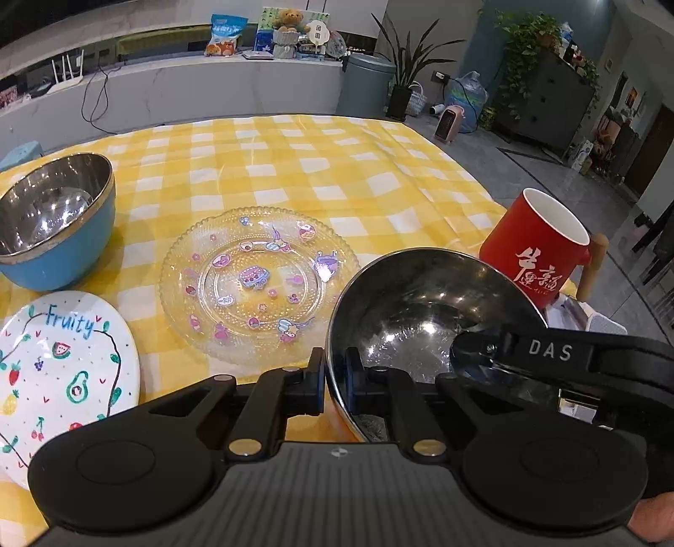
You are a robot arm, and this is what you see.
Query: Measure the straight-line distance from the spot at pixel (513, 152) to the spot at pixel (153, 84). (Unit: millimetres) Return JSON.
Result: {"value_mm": 2383}
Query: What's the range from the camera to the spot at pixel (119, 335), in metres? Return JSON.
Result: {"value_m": 0.161}
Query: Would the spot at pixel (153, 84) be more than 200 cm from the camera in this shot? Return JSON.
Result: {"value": false}
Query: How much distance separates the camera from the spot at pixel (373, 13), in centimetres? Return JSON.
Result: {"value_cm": 134.1}
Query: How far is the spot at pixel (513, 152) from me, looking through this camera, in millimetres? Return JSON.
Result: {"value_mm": 1989}
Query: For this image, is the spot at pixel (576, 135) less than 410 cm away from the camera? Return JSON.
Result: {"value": true}
